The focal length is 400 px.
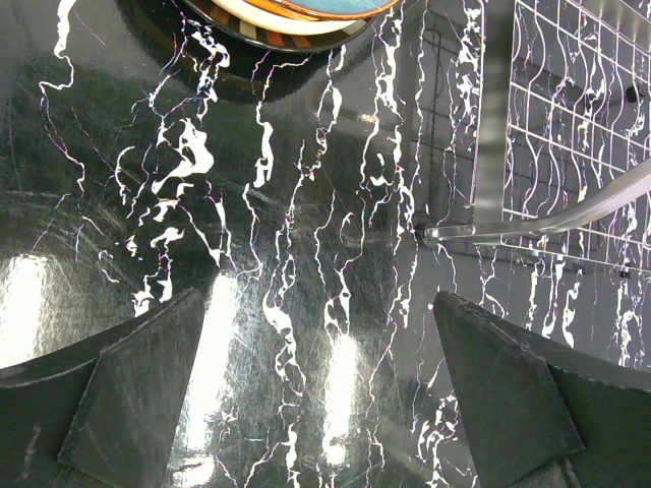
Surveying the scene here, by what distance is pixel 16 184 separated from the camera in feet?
0.779

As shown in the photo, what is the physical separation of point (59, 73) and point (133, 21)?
0.061 metres

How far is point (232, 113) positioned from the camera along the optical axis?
300 millimetres

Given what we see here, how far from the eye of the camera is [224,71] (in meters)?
0.297

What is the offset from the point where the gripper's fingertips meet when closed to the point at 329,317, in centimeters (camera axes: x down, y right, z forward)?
(4.0, 0.4, 18.7)

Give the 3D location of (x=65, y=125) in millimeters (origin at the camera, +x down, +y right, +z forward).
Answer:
(-78, -166, 249)

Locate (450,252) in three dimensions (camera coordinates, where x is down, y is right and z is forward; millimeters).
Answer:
(5, 125, 402)

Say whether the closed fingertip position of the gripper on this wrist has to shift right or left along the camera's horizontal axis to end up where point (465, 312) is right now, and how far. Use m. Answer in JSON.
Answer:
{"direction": "right", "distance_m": 0.044}

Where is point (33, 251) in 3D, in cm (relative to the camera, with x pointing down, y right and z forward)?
(0.2, -18.1, 24.1)

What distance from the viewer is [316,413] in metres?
0.330

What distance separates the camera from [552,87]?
0.485 metres

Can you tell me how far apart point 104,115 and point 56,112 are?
0.087 feet

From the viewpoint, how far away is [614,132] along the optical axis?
549mm

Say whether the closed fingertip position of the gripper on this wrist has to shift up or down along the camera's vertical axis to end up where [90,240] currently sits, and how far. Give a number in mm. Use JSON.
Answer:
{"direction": "up", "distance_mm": 24}

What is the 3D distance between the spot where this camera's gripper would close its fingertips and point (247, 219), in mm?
171

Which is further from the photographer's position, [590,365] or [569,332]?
[569,332]

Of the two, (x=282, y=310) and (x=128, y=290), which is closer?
(x=128, y=290)

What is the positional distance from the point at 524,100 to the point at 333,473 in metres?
0.447

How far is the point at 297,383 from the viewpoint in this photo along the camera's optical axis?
12.68 inches

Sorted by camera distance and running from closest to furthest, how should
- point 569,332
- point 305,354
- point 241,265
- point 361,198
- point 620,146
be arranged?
point 241,265 → point 305,354 → point 361,198 → point 569,332 → point 620,146

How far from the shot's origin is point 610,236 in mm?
541

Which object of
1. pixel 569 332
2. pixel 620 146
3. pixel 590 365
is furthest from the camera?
pixel 620 146

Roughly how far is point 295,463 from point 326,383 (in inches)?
2.63

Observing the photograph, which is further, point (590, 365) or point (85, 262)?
point (85, 262)

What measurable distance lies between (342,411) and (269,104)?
0.263m

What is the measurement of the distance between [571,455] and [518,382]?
19 mm

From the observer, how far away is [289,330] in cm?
32.0
